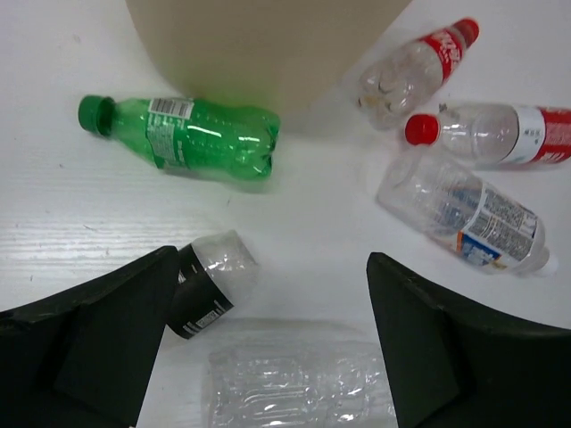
With the camera's leftward direction counted as positive, is the sideways correction the gripper needs to line up with the green bottle seen at (193, 134) negative or positive?
Options: negative | positive
Answer:
positive
If the frame stays fixed, which way must the picture move to put the green bottle seen at (193, 134) in the centre, right or left?
Options: right | left
Answer:
right
